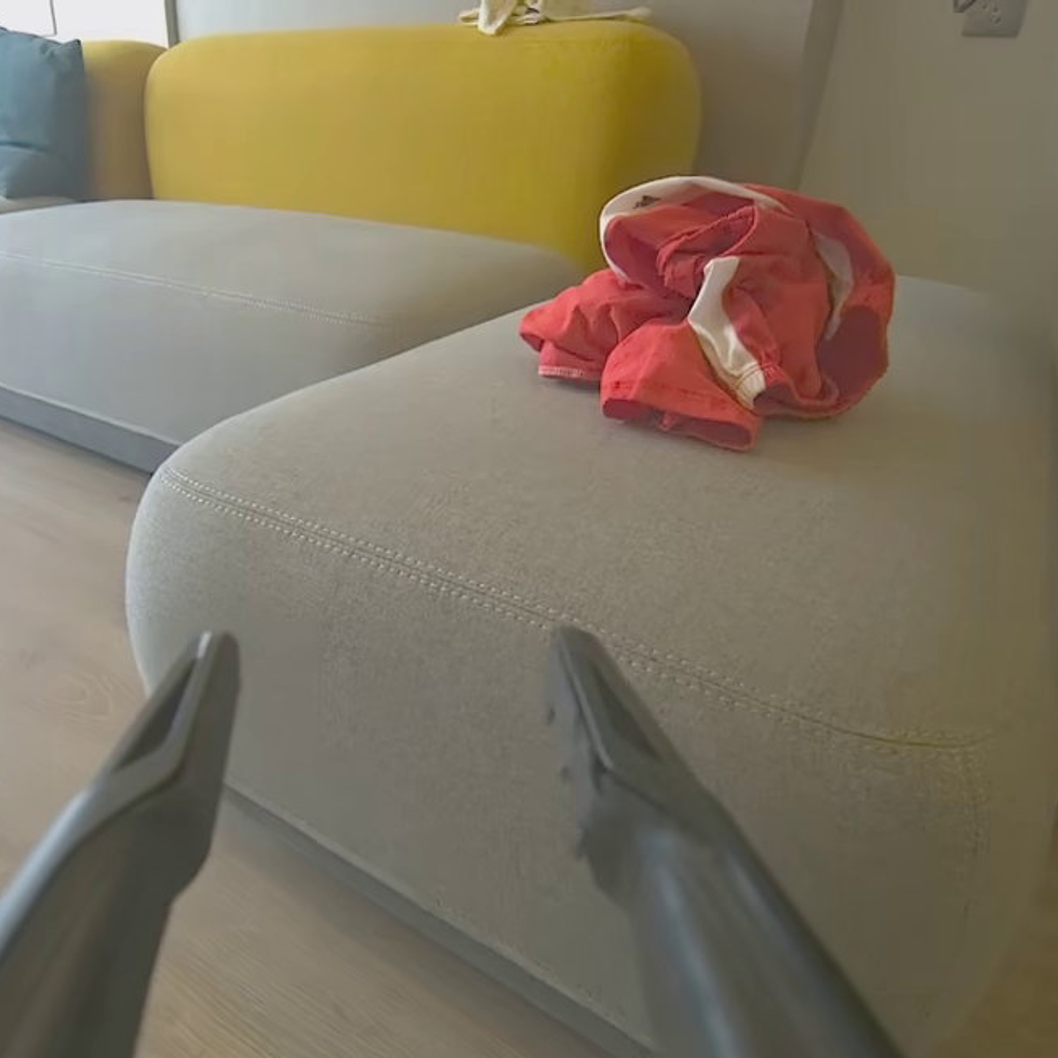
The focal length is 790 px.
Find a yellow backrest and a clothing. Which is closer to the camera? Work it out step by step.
Yellow backrest: at (445, 126), depth ~ 125.4 cm
Clothing: at (725, 325), depth ~ 50.0 cm
Depths: 50.0 < 125.4
Answer: clothing
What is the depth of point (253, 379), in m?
0.99
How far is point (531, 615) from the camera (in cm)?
39.3
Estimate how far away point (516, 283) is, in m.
1.00
